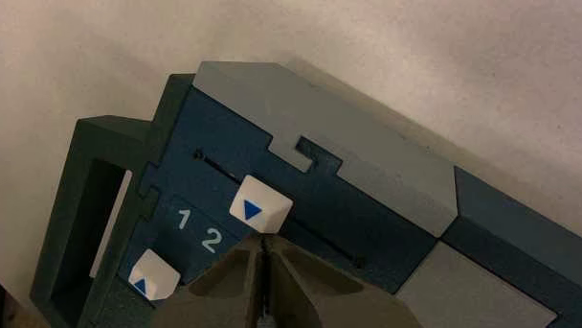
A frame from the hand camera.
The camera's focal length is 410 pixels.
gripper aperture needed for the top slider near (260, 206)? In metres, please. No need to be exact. 0.02
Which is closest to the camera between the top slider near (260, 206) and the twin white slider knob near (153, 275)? top slider
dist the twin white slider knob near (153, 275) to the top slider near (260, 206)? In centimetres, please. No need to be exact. 6
